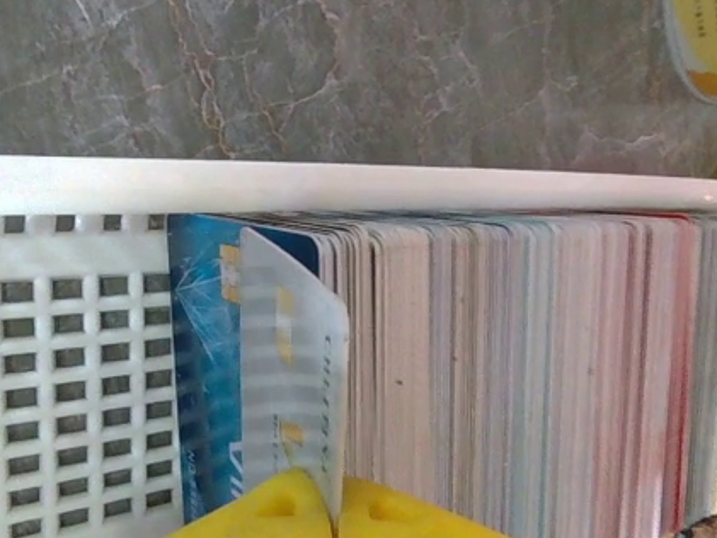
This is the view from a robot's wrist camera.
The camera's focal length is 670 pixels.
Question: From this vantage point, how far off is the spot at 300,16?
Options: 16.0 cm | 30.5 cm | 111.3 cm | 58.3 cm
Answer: 16.0 cm

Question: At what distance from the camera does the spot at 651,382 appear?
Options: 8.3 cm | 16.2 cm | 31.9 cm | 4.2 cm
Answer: 16.2 cm

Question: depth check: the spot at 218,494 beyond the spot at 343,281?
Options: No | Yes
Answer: Yes

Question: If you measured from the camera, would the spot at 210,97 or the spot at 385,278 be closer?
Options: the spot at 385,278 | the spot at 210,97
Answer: the spot at 385,278

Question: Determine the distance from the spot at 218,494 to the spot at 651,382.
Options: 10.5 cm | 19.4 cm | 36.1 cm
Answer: 10.5 cm

